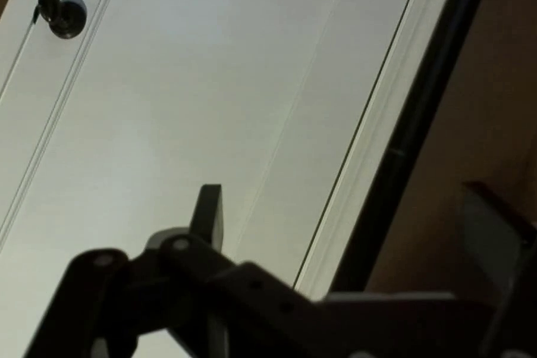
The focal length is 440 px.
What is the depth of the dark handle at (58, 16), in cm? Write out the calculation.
Actual size ≈ 5.8 cm
Edge pixels: (52, 31), (66, 0)
Size in pixels = √((66 − 52)² + (31 − 0)²) = 34 px
Depth = focal length × actual size ÷ size in pixels = 440 × 5.8 ÷ 34 = 75.1 cm
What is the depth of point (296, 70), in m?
0.70
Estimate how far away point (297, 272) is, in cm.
65.9
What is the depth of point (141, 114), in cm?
73.0
